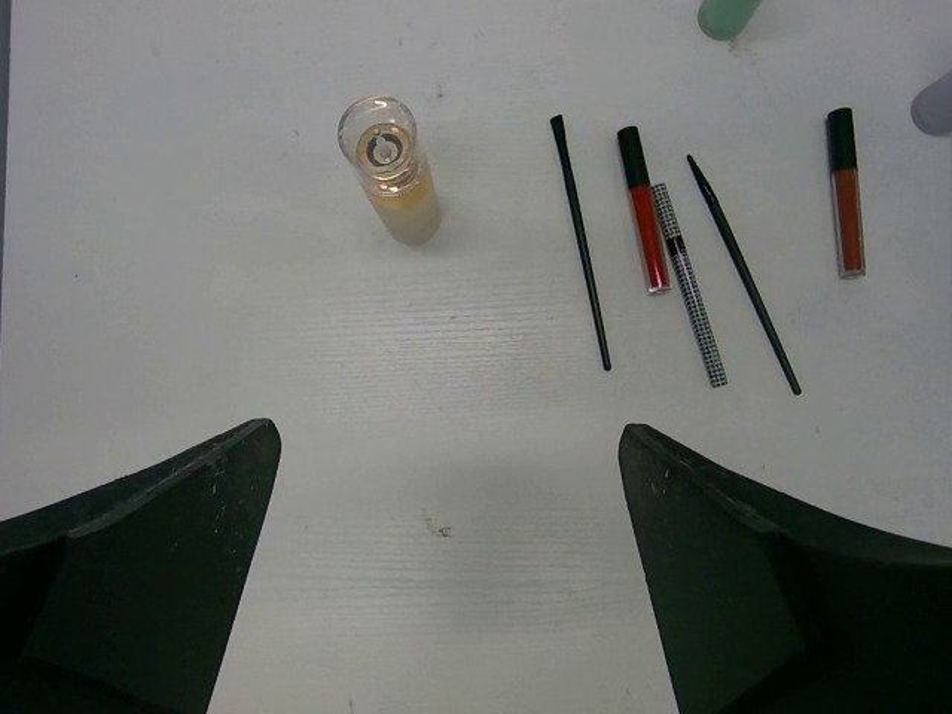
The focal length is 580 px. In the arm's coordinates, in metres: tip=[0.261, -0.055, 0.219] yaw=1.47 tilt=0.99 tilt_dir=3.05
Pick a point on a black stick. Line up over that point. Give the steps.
Black stick: at (580, 246)
Where the gripper would land: (465, 430)
Gap right in the picture: about 0.071 m
Gap up in the picture: about 0.114 m
Picture right, in the arm's axes = (cos(yaw), sin(yaw)) = (cos(1.47), sin(1.47)) = (0.101, 0.995)
Picture up, in the arm's axes = (-sin(yaw), cos(yaw)) = (-0.995, 0.101)
Move = gap right * picture right + gap up * picture up = 0.071 * (0.101, 0.995) + 0.114 * (-0.995, 0.101) = (-0.106, 0.082) m
Goal = tip + move = (0.261, -0.055) + (-0.106, 0.082) = (0.155, 0.027) m
Distance to move = sqrt((-0.106)^2 + 0.082^2) = 0.134 m
Already lined up (within 0.02 m)? 0.134 >= 0.02, so no
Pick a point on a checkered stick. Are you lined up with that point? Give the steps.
Checkered stick: at (690, 283)
Where the gripper would land: (465, 430)
Gap right in the picture: about 0.137 m
Gap up in the picture: about 0.090 m
Picture right, in the arm's axes = (cos(yaw), sin(yaw)) = (cos(1.47), sin(1.47)) = (0.101, 0.995)
Picture up, in the arm's axes = (-sin(yaw), cos(yaw)) = (-0.995, 0.101)
Move = gap right * picture right + gap up * picture up = 0.137 * (0.101, 0.995) + 0.090 * (-0.995, 0.101) = (-0.076, 0.145) m
Goal = tip + move = (0.261, -0.055) + (-0.076, 0.145) = (0.185, 0.090) m
Distance to move = sqrt((-0.076)^2 + 0.145^2) = 0.164 m
Lined up (within 0.02 m)? 0.164 >= 0.02, so no
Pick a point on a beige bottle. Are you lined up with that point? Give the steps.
Beige bottle: at (390, 167)
Where the gripper would land: (465, 430)
Gap right in the picture: about -0.032 m
Gap up in the picture: about 0.117 m
Picture right, in the arm's axes = (cos(yaw), sin(yaw)) = (cos(1.47), sin(1.47)) = (0.101, 0.995)
Picture up, in the arm's axes = (-sin(yaw), cos(yaw)) = (-0.995, 0.101)
Move = gap right * picture right + gap up * picture up = -0.032 * (0.101, 0.995) + 0.117 * (-0.995, 0.101) = (-0.120, -0.020) m
Goal = tip + move = (0.261, -0.055) + (-0.120, -0.020) = (0.141, -0.075) m
Distance to move = sqrt((-0.120)^2 + (-0.020)^2) = 0.122 m
Lined up (within 0.02 m)? 0.122 >= 0.02, so no
